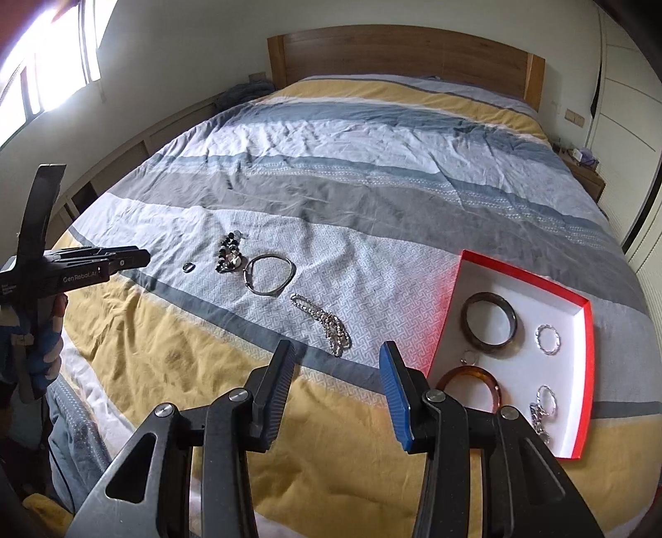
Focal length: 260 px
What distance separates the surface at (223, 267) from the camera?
About 34 centimetres from the camera.
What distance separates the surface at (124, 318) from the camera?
About 29 centimetres from the camera.
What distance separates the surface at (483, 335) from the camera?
About 25 centimetres from the camera.
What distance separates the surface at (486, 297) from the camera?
About 27 centimetres from the camera.
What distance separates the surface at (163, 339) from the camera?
About 27 centimetres from the camera.
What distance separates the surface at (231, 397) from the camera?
About 7 centimetres from the camera.
